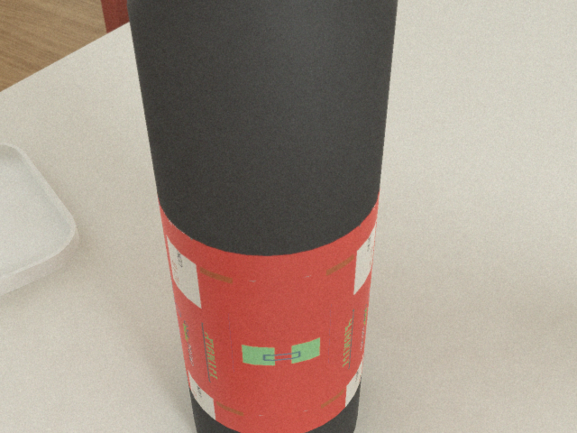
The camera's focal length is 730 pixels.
### distance from camera to the spot at pixel column 270, row 340?
28.5 centimetres, roughly.

### distance from camera to the spot at pixel column 212, row 365?
30.9 centimetres, roughly.

### distance from camera to the spot at pixel column 421, row 61?
66.9 centimetres, roughly.

### distance from camera to the spot at pixel column 140, row 225?
50.1 centimetres, roughly.

### distance from camera to the spot at pixel column 50, row 268?
46.4 centimetres, roughly.

### distance from camera to the spot at pixel column 361, row 134?
23.9 centimetres, roughly.

